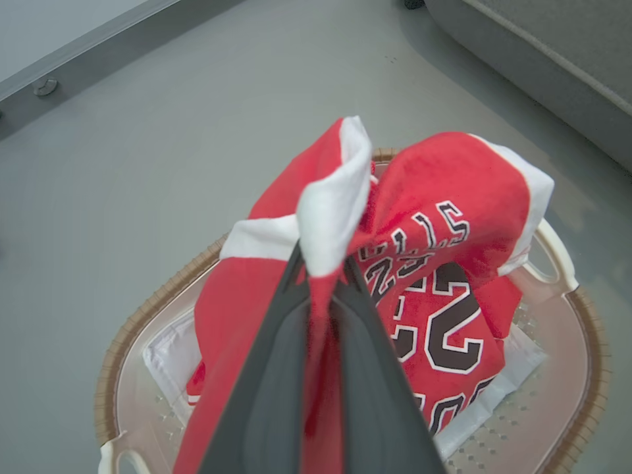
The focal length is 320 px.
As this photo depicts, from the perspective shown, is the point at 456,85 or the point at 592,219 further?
the point at 456,85

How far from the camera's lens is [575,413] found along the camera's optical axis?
189 mm

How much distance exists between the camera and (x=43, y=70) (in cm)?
40.6

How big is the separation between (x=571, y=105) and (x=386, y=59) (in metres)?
0.254

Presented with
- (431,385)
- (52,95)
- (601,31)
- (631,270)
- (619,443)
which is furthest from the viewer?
(52,95)

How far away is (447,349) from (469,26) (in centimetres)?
38.3

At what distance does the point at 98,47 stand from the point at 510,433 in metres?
0.700

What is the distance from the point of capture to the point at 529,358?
24.2cm

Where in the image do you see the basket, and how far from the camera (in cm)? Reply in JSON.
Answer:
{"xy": [583, 368], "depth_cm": 20.1}

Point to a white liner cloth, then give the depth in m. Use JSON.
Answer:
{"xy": [170, 355], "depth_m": 0.240}

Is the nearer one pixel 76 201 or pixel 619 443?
pixel 619 443

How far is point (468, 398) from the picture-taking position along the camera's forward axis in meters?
0.222

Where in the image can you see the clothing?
[444, 216]

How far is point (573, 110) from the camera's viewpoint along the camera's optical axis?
0.349m

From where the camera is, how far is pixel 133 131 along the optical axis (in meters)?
0.436

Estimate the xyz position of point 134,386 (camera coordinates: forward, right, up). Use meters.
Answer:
(0.216, -0.123, -0.102)

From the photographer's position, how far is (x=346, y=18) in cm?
50.8

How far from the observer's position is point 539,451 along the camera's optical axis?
18.8 cm

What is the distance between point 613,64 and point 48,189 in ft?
2.136

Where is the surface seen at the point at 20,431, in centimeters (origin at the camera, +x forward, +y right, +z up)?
(31.8, -30.8, -20.4)
